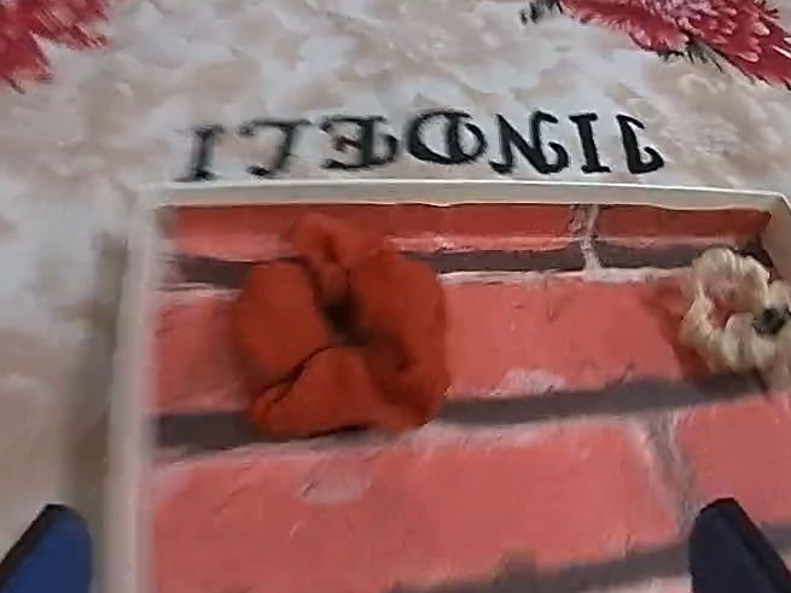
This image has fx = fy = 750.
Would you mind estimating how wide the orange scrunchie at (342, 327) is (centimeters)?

I'd estimate 7.8 centimeters.

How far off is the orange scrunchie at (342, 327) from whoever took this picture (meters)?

0.276 meters from the camera.

